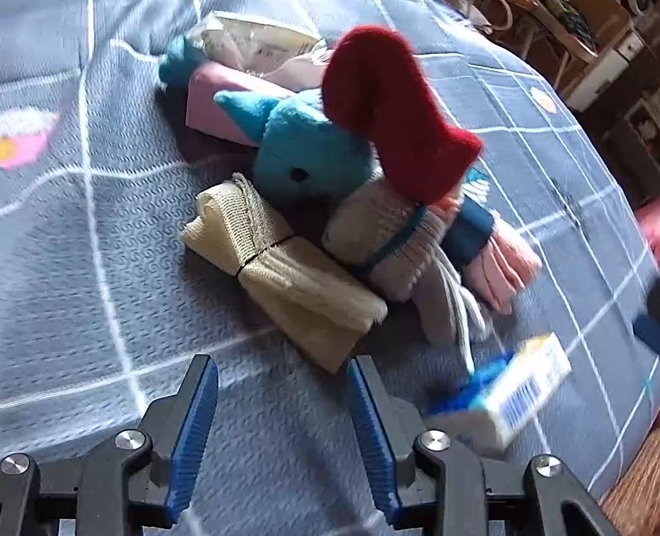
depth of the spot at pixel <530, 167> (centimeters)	36.6
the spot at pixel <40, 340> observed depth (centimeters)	13.7
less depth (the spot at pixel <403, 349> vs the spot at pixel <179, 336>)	spot at pixel <179, 336>
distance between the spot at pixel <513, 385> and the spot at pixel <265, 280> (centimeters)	12.5
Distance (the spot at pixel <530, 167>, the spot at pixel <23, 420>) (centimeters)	45.1
